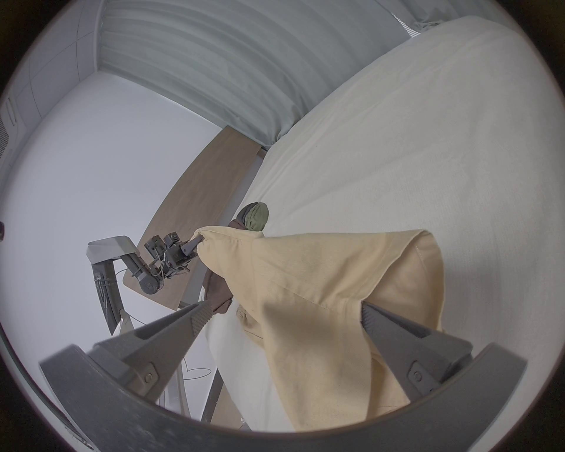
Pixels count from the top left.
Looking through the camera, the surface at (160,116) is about 94.0 cm away.
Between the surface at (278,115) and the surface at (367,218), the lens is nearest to the surface at (367,218).
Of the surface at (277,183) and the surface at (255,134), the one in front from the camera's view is the surface at (277,183).
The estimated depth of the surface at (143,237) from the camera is 74.5 cm.
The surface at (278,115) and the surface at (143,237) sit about 130.7 cm from each other.
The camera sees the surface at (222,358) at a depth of 30.9 cm.
